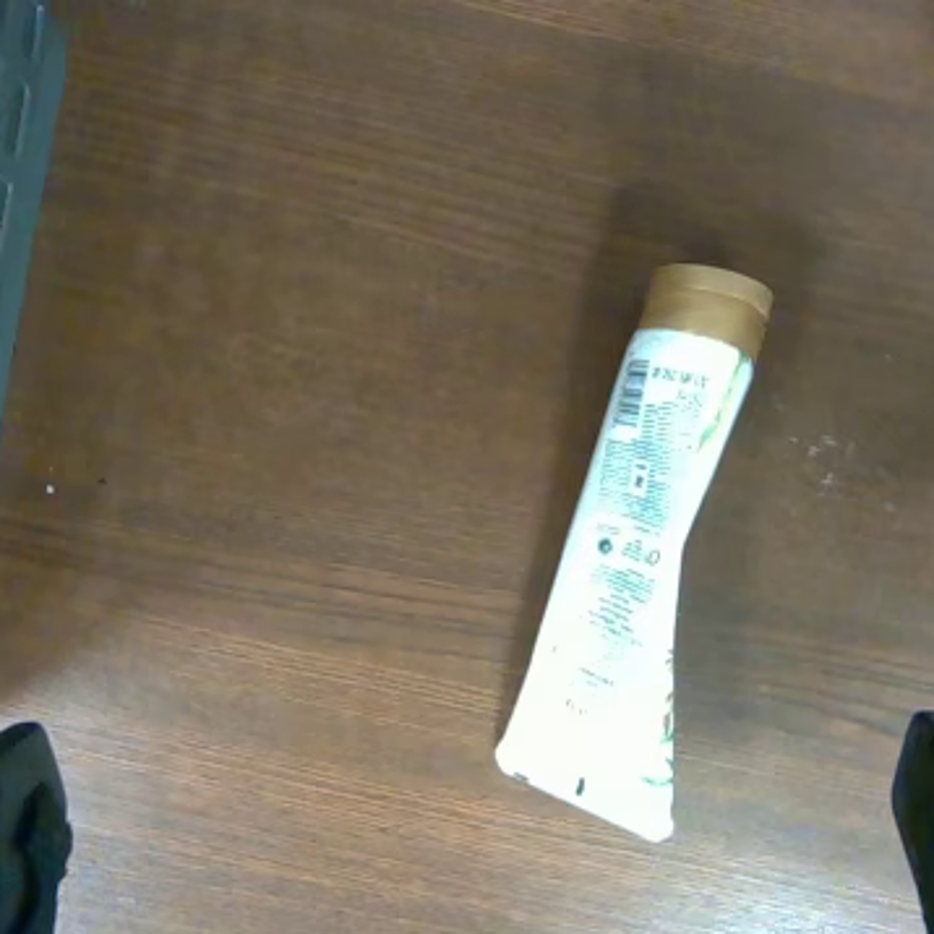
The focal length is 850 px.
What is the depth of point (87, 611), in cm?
35.2
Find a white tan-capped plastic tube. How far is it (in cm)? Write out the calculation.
Pixel: (583, 750)
Endpoints: (581, 806), (683, 268)
Size in pixels = √((683 - 581)² + (806 - 268)²) = 548 px
Actual size ≈ 21.0 cm
Depth = focal length · actual size / size in pixels = 850 · 21.0 / 548 = 32.6 cm
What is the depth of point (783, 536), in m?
0.359
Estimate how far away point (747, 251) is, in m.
0.360
